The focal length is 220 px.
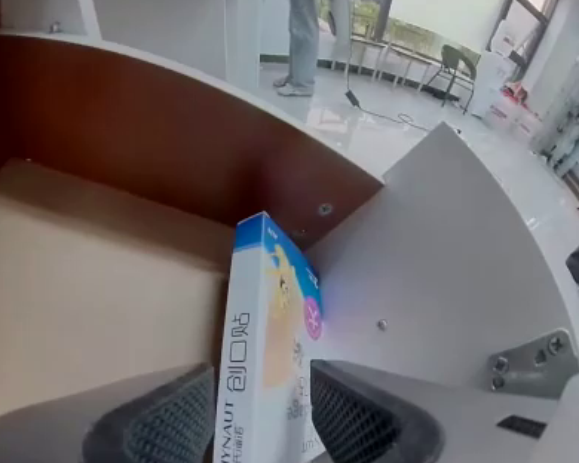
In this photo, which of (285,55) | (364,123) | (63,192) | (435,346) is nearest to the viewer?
(435,346)

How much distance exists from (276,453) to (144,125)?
17.7cm

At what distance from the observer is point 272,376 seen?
84 millimetres

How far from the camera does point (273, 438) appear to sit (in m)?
0.069

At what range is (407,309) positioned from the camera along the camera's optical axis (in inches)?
4.29

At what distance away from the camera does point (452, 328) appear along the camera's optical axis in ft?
0.282

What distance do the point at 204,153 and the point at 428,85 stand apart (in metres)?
3.354

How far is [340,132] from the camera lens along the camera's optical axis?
1.296 m

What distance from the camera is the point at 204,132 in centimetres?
11.9

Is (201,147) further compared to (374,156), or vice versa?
(374,156)

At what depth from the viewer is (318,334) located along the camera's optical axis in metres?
0.139

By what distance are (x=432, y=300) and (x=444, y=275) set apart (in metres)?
0.014

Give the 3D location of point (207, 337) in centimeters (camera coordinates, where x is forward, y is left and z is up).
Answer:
(12.2, 5.0, -6.5)

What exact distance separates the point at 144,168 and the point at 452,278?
187mm

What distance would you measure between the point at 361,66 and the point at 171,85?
2887 millimetres

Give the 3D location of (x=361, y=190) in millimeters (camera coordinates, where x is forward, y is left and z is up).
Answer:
(156, -51, 29)

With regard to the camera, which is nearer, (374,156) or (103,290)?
(103,290)

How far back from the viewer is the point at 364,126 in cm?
140.7

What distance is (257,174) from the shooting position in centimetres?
14.4

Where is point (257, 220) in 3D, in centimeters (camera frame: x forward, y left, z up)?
(12.5, 1.8, 0.6)

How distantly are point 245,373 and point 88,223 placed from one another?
13.3 cm

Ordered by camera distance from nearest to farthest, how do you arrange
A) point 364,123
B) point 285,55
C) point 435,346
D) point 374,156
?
point 435,346 < point 374,156 < point 364,123 < point 285,55

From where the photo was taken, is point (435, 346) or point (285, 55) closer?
point (435, 346)
